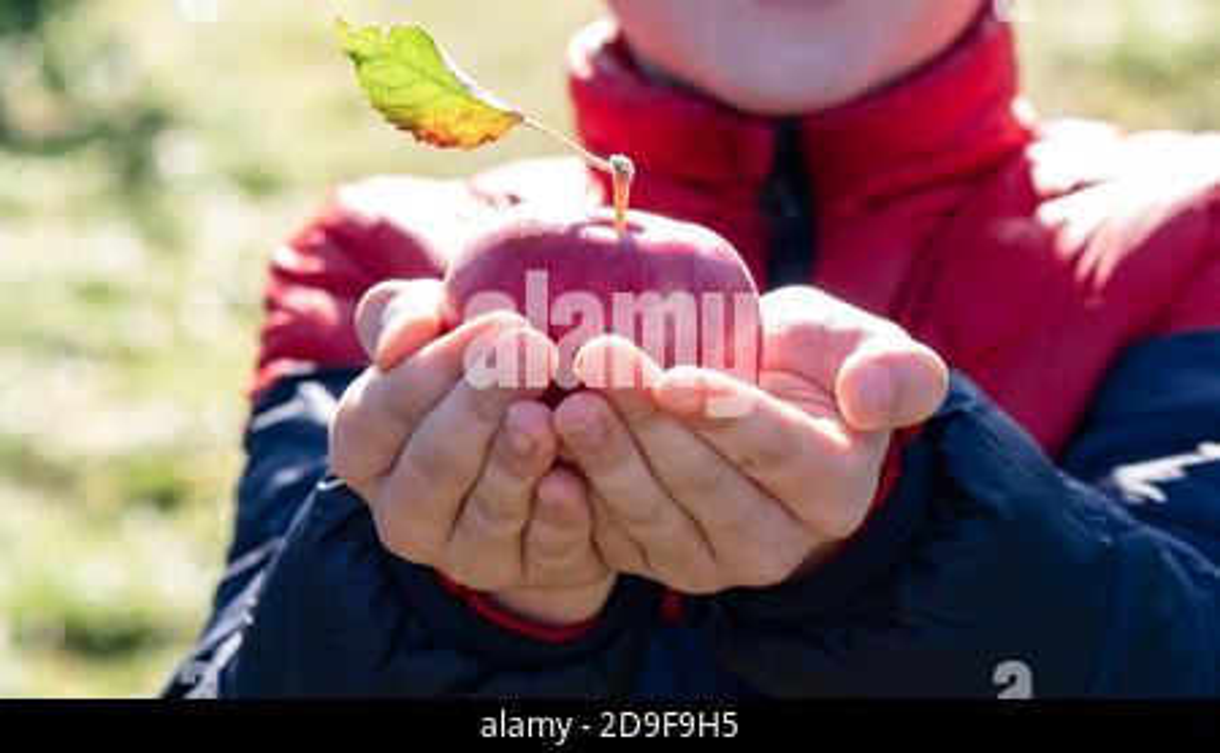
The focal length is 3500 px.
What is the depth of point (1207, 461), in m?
0.988
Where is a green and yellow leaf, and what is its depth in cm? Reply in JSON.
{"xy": [424, 88], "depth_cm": 81.7}
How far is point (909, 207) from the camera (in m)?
1.067
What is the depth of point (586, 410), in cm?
77.4
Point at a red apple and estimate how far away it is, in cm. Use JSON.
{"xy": [614, 288], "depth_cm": 81.1}
